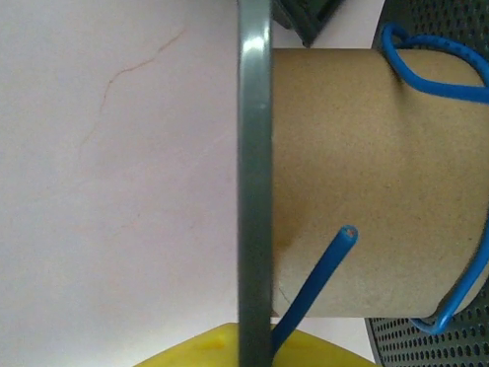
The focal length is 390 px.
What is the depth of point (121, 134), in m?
0.297
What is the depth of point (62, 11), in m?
0.300
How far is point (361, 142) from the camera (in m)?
0.091
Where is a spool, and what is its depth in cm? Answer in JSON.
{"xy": [388, 159], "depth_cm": 9.1}
